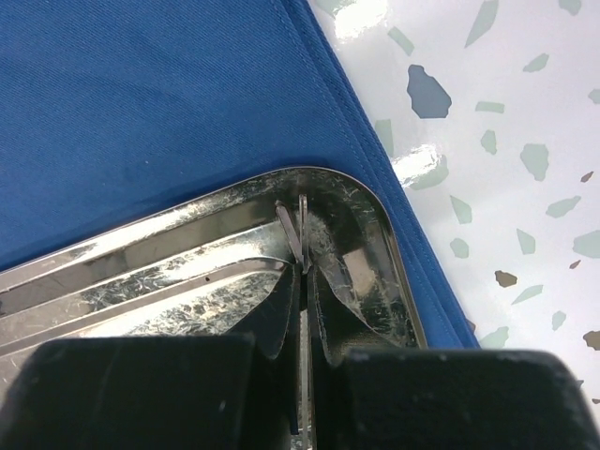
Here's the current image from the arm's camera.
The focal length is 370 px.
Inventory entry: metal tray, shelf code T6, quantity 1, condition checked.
**Does the point at (66, 322) lie beyond 9 centimetres of the camera?**
Yes

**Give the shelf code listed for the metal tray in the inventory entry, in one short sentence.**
The shelf code listed for the metal tray is T6.

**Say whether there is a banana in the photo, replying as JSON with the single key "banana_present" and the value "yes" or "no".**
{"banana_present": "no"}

**From where this photo was taken, how far away is the point at (28, 221)? Round it.**
I'd estimate 14 centimetres.

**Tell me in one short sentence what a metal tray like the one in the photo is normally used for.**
A metal tray like this is normally used for holding or carrying items.

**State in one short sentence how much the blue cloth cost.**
The photo doesn't show what the blue cloth cost, so I can't tell.

